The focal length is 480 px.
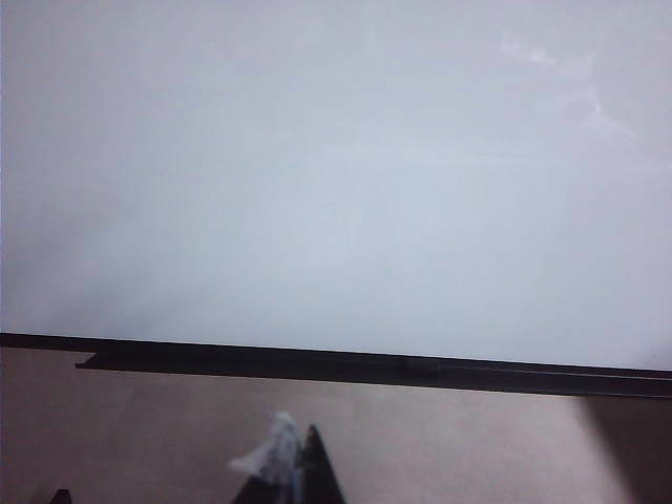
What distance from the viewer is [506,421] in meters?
0.445

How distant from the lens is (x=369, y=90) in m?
0.363

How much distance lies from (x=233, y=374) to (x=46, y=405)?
0.172 metres

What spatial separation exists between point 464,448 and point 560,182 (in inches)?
9.49

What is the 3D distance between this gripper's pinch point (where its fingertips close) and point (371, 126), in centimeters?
31.3

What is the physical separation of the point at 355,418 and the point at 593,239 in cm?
26.4

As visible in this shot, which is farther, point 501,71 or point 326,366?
point 326,366

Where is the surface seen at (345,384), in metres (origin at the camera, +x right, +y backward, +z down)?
(0.001, -0.476, 0.131)

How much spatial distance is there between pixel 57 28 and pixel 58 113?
0.065 metres

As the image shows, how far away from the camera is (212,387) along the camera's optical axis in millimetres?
475

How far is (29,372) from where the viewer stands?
19.18 inches

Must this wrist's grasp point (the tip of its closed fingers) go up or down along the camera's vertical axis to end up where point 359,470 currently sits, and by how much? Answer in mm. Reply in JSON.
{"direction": "down", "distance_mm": 143}

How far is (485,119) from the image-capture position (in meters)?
0.367

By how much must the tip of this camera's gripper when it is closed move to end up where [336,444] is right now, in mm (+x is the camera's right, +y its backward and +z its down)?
(2, -325, 130)

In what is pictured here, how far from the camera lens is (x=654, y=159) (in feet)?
1.235

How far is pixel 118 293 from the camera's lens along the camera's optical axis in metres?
0.466

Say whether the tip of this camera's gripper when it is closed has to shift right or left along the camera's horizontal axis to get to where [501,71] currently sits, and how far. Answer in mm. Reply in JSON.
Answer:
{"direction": "right", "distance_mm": 124}

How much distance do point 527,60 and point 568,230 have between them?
14.6 centimetres

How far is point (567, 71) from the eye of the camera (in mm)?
349

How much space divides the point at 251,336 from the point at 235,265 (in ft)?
0.272

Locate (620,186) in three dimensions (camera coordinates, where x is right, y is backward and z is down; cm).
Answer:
(22.2, -38.7, -5.4)

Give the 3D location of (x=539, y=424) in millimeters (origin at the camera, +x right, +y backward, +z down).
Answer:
(179, -442, 158)

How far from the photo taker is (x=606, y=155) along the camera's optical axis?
1.236 feet
